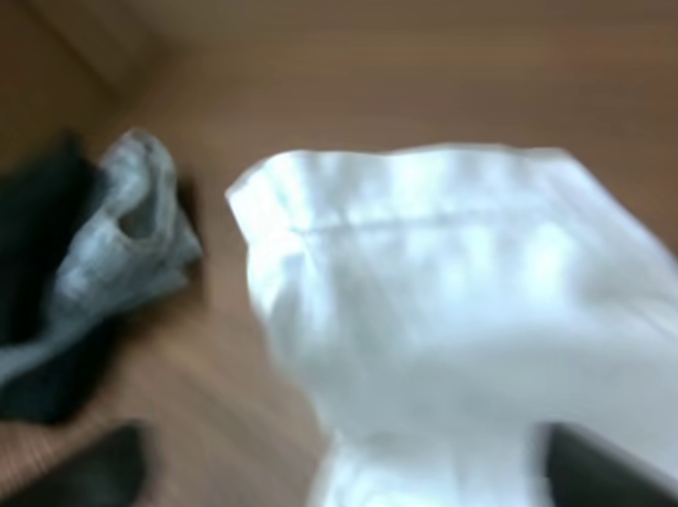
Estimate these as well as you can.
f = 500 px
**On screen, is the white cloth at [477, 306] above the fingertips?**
Yes.

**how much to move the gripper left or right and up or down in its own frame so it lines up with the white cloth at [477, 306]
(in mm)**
Right: 75 millimeters, down: 71 millimeters.

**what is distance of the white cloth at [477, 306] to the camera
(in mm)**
286 millimeters.

